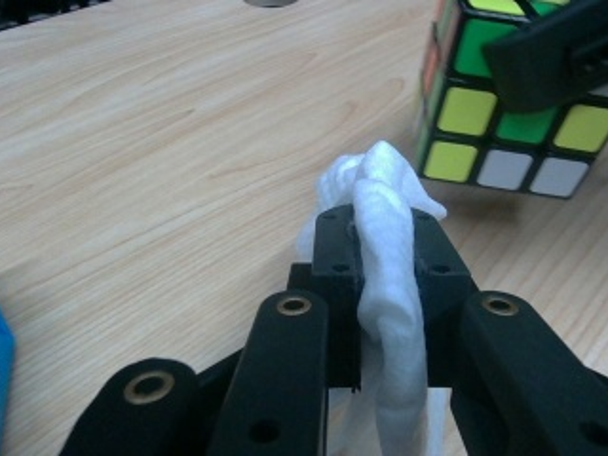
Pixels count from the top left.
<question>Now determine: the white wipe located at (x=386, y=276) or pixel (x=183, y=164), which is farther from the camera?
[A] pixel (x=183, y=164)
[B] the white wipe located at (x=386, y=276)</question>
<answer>[A]</answer>
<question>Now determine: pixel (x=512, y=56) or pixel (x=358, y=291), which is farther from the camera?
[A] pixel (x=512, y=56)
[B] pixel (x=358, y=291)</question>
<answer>[A]</answer>
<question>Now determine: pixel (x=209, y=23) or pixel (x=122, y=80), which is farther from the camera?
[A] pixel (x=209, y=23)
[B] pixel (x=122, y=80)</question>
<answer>[A]</answer>
